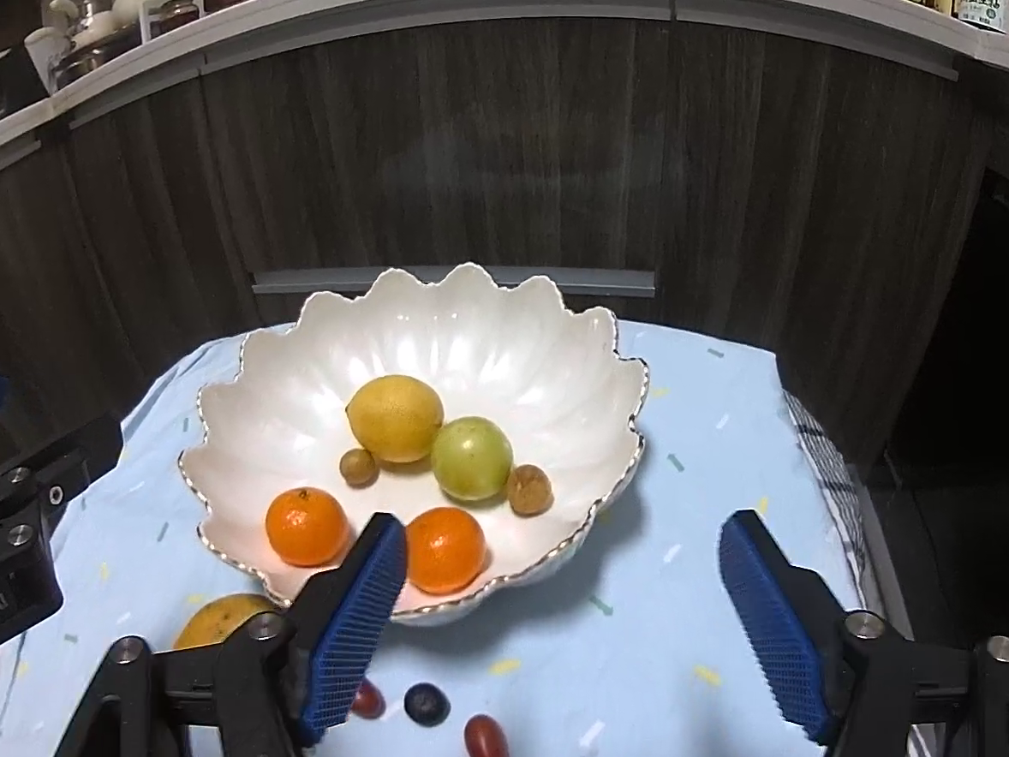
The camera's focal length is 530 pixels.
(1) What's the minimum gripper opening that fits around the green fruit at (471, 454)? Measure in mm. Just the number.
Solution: 46
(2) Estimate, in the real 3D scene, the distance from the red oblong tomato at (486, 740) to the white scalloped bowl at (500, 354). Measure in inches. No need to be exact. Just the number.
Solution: 11
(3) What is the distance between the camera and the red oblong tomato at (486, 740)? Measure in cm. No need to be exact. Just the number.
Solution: 19
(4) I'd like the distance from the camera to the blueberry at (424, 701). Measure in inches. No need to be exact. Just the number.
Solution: 8
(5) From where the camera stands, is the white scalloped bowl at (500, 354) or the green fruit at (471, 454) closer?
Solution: green fruit
